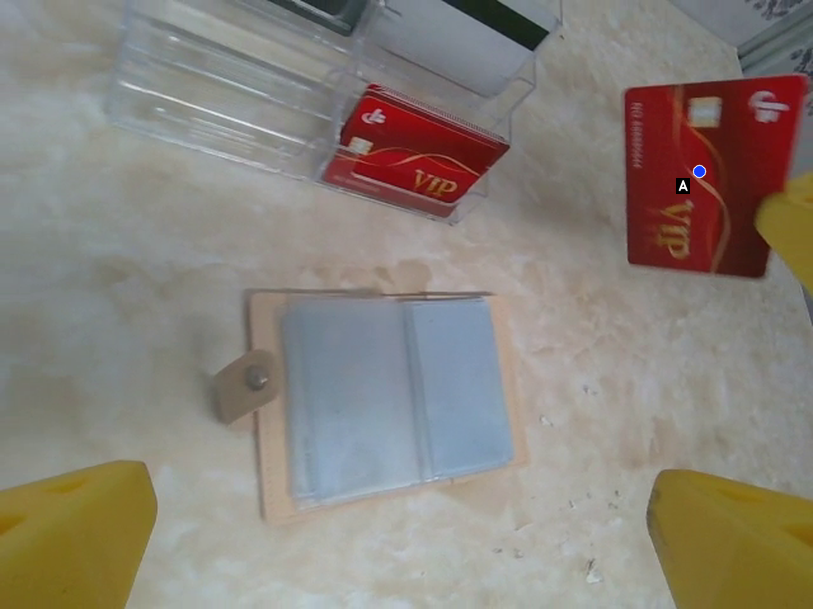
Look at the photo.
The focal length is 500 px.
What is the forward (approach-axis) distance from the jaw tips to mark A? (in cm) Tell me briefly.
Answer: 12.1 centimeters or so.
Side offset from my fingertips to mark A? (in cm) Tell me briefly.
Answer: 11.1 centimeters to the right, more or less.
